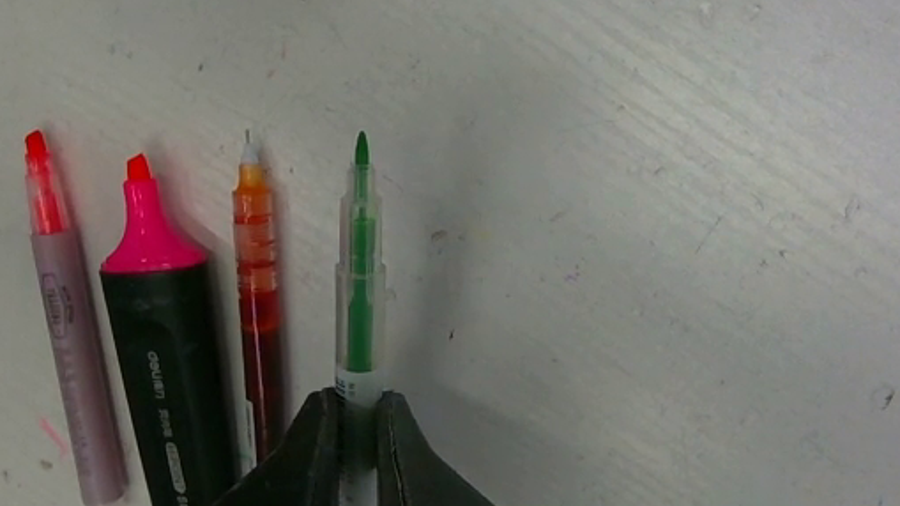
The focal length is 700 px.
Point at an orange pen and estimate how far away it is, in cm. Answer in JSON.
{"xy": [255, 299], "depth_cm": 16.7}
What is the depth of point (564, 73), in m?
0.148
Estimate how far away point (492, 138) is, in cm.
15.4
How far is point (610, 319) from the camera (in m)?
0.157
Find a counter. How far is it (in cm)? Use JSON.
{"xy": [669, 105], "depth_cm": 14.4}
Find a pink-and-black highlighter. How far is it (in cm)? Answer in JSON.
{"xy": [160, 370], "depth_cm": 17.0}
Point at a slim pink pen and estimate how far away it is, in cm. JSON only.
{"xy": [68, 352], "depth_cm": 18.1}
